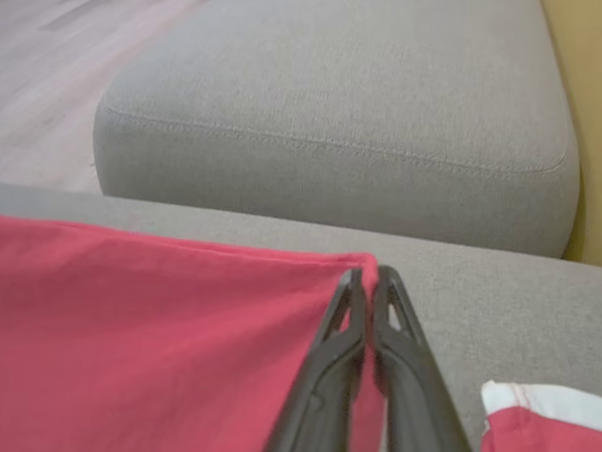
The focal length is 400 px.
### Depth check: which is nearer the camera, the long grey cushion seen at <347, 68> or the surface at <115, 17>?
The long grey cushion seen at <347, 68>.

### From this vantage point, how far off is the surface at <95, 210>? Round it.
0.31 meters.

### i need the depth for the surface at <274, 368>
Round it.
0.14 meters.

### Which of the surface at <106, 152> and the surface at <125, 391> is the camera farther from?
The surface at <106, 152>.

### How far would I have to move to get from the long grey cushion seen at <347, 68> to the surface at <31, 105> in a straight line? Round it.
1.06 meters.

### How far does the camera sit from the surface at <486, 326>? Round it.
0.21 meters.

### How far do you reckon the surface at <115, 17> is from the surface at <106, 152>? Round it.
1.38 meters.

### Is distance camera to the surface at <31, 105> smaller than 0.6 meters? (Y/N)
N.

